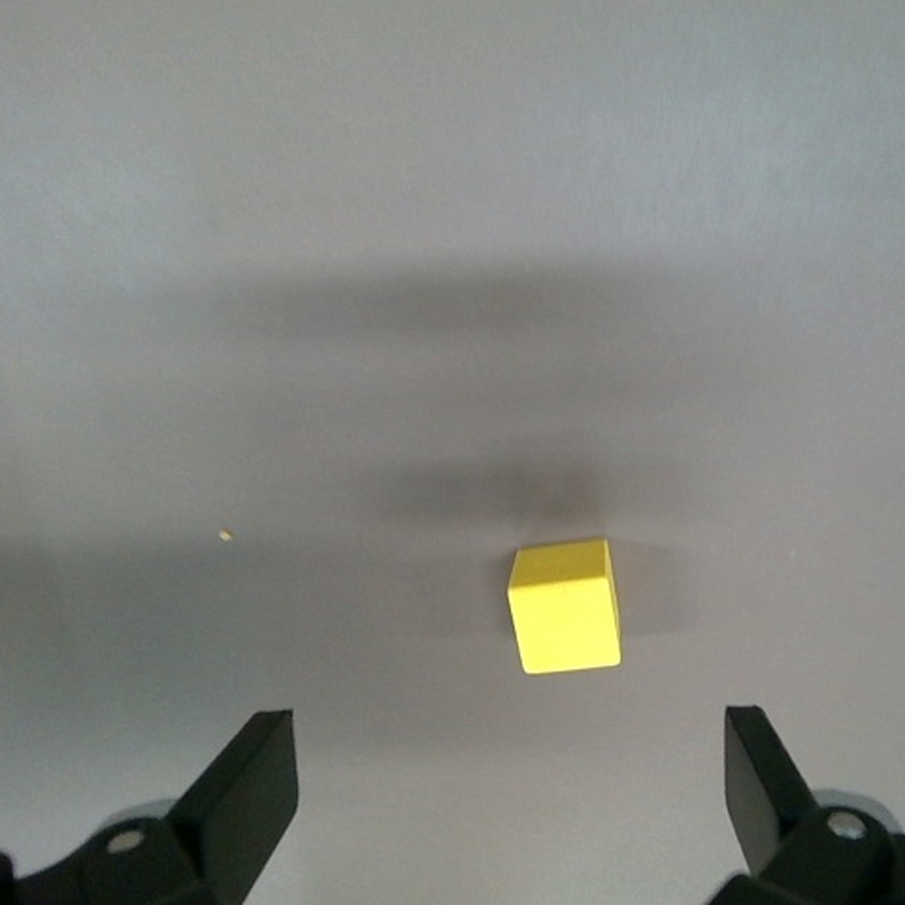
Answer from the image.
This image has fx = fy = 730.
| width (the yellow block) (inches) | 2 |
